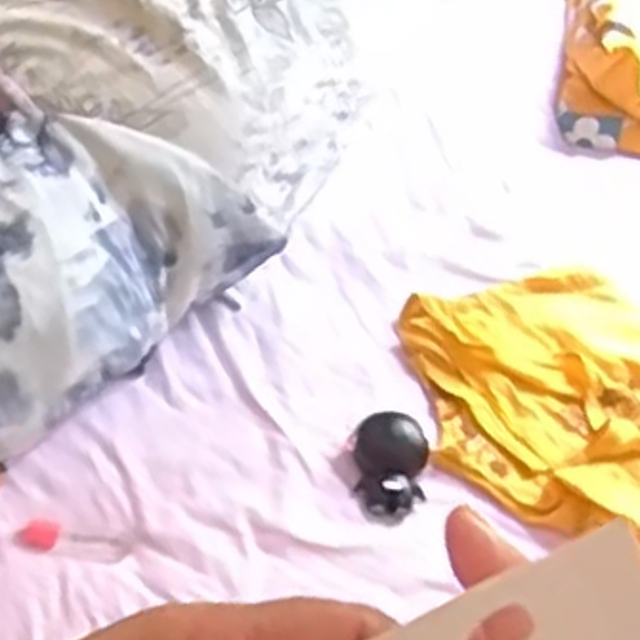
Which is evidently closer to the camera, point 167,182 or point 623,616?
point 623,616

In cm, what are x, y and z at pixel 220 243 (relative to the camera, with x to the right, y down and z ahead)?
(-9.5, -7.3, 110.1)

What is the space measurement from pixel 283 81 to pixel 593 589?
101.5 centimetres

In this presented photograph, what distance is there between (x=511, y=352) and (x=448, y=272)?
120 millimetres

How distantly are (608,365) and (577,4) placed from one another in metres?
0.617

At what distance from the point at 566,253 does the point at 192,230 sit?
0.461m

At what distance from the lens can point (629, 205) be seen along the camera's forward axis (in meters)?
1.393

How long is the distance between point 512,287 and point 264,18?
384 mm

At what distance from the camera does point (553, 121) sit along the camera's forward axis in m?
1.447

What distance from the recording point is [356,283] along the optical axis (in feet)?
3.923

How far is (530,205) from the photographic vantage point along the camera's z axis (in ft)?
4.463

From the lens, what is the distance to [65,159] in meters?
1.075

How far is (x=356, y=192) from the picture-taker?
1276 millimetres

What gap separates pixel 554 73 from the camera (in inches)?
59.01

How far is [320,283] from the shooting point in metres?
1.194

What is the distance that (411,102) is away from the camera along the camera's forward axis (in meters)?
1.357

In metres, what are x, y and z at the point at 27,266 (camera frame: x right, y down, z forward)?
(-0.250, -0.046, 0.978)

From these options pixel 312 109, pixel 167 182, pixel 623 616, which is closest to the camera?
pixel 623 616

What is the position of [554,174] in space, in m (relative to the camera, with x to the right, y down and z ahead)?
(0.273, -0.172, 1.395)

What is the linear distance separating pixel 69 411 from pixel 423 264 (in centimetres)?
41.9

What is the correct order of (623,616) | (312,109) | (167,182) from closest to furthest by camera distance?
(623,616) → (167,182) → (312,109)
